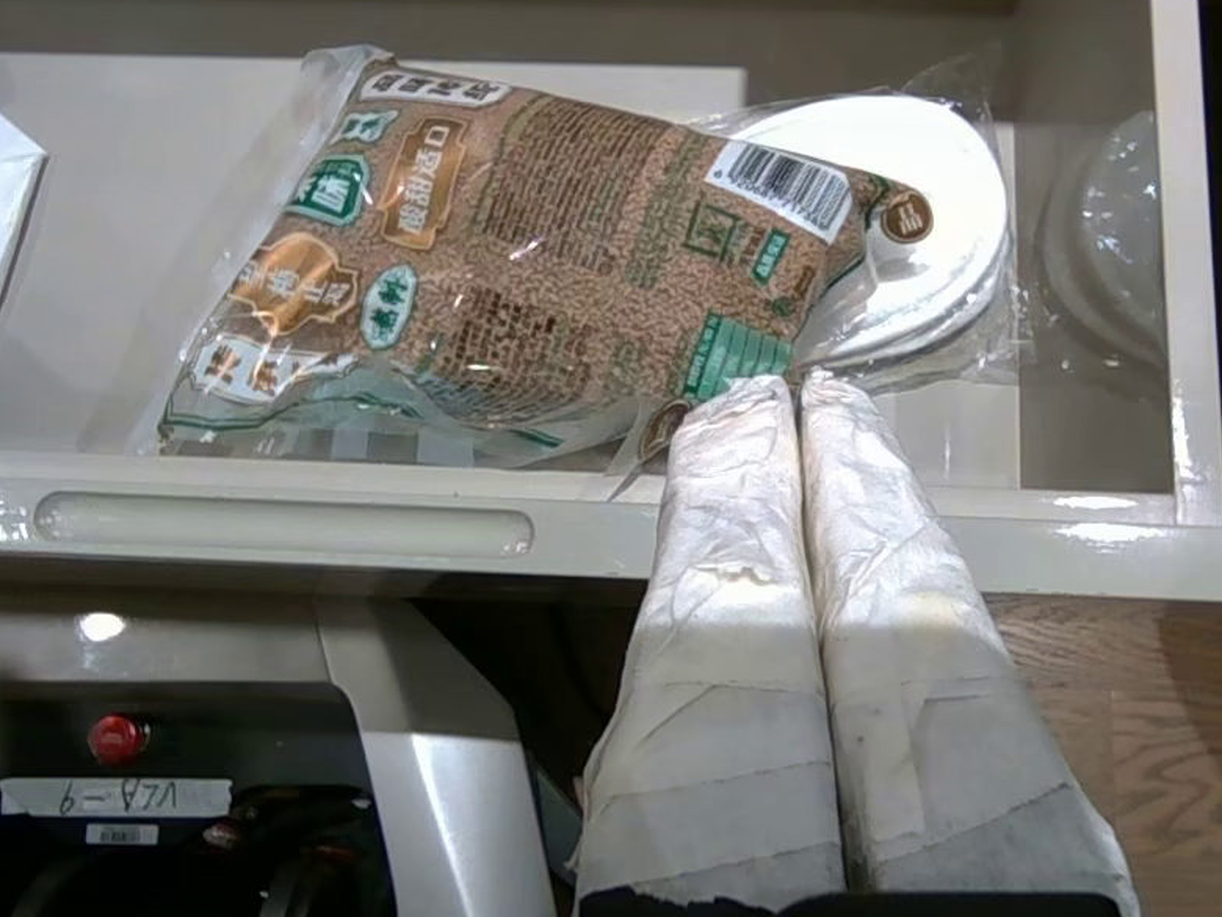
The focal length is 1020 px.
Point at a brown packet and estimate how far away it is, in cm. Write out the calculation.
Location: (556, 256)
Edges: (500, 428), (576, 102)
Span in pixels = sqrt((576 - 500)^2 + (428 - 102)^2) = 335 px
Physical span ≈ 12.8 cm
Distance = focal length * physical span / span in pixels = 1020 * 12.8 / 335 = 39.0 cm
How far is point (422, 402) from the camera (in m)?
0.373
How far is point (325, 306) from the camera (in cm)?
39.0
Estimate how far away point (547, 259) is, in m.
0.375
